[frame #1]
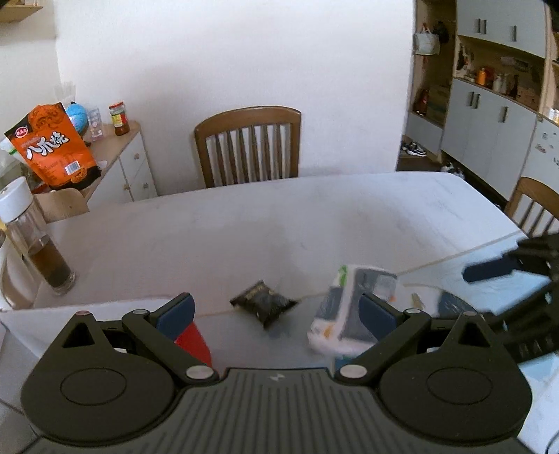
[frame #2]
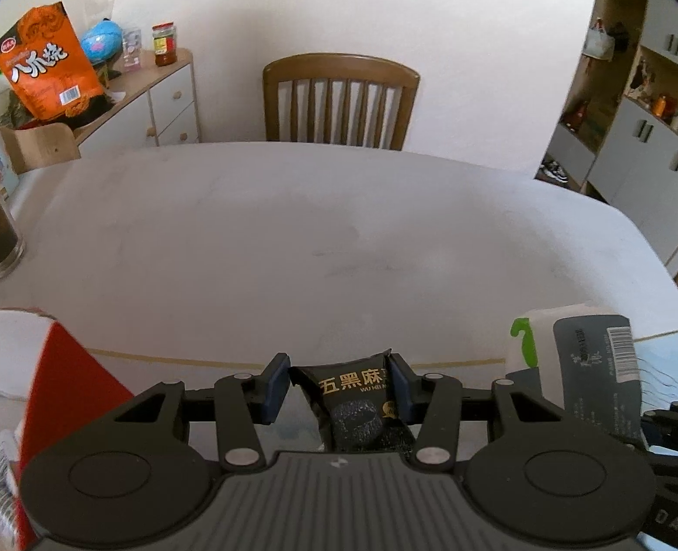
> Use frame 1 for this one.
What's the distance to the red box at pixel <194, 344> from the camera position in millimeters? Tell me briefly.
Roughly 215 mm.
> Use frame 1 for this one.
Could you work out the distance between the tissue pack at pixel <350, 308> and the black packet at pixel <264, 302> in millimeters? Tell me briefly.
About 97 mm.
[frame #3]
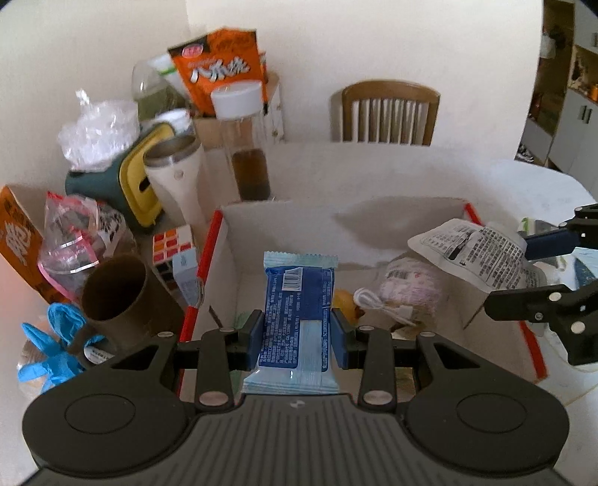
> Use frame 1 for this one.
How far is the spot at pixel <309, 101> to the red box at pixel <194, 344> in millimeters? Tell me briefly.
About 1096 mm apart.
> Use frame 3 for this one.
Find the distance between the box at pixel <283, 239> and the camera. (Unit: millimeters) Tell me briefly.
The camera is 315 mm from the box at pixel <283, 239>.
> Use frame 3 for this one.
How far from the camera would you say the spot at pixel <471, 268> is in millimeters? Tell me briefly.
Roughly 151 mm from the viewpoint.
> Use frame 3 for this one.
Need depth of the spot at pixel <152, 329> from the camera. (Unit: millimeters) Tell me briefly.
Somewhere near 241 mm.
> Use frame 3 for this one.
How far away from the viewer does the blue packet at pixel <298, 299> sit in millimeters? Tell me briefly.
Roughly 160 mm.
